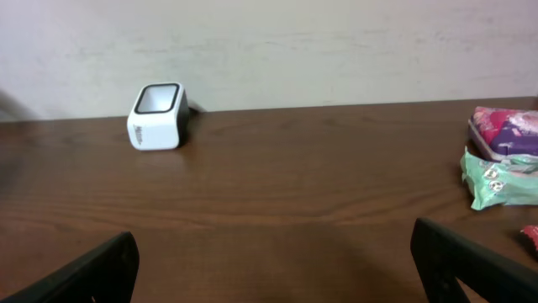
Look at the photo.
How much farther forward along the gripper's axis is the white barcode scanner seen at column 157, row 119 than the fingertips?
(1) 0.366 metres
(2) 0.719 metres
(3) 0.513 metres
(1) 0.366 metres
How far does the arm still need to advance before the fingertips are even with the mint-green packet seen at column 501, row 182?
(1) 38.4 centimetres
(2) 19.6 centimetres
(2) 19.6 centimetres
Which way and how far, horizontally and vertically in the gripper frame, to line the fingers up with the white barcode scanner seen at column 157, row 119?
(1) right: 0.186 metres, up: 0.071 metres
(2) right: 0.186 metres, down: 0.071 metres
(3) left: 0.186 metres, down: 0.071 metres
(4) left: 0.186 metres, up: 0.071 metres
(3) left: 0.186 metres, down: 0.071 metres
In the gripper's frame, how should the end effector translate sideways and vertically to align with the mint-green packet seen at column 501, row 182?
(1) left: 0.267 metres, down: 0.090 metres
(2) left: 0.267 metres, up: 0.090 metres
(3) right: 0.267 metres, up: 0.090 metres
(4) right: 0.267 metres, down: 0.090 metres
(4) right: 0.267 metres, down: 0.090 metres
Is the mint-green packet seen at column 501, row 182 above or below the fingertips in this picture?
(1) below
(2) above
(2) above
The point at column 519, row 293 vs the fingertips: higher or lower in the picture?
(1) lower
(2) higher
(1) lower
